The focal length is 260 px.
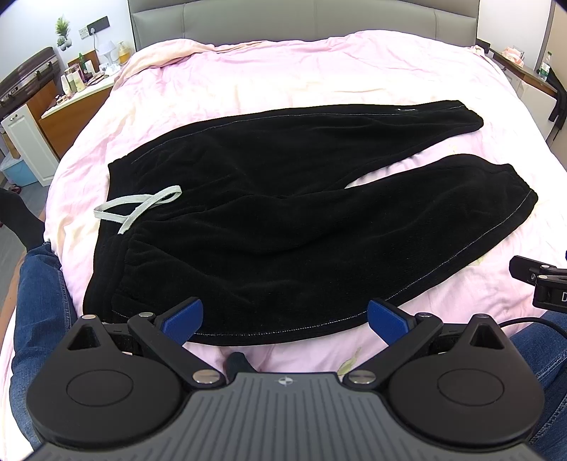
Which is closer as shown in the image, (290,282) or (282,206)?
(290,282)

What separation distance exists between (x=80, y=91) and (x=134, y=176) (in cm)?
121.9

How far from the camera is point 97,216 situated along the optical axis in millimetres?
371

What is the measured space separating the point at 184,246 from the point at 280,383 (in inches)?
12.09

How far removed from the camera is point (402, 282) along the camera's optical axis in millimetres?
298

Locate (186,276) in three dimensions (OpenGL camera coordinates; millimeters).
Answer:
(-112, -50, -289)

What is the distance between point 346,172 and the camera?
0.426 metres

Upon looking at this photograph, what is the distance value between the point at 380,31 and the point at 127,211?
1.066 m

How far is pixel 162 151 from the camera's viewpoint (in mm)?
453

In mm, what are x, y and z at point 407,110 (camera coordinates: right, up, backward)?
(306, 303, -547)

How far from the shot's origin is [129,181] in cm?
41.8

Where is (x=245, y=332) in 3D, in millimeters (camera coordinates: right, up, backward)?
(-42, -109, -275)

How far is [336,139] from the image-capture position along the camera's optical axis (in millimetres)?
483

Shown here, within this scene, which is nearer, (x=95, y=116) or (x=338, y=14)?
(x=95, y=116)

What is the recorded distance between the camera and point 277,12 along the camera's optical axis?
2.818 feet

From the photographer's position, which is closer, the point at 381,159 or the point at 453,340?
the point at 453,340

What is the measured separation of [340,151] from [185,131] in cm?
32.5

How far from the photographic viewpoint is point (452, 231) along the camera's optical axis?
0.323 m

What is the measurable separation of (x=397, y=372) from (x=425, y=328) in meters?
0.030

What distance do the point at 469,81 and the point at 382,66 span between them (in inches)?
12.71

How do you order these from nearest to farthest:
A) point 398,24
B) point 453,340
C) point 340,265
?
point 453,340, point 340,265, point 398,24

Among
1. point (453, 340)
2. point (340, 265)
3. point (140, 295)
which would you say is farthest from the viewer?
point (340, 265)

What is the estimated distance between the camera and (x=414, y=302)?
0.962 ft
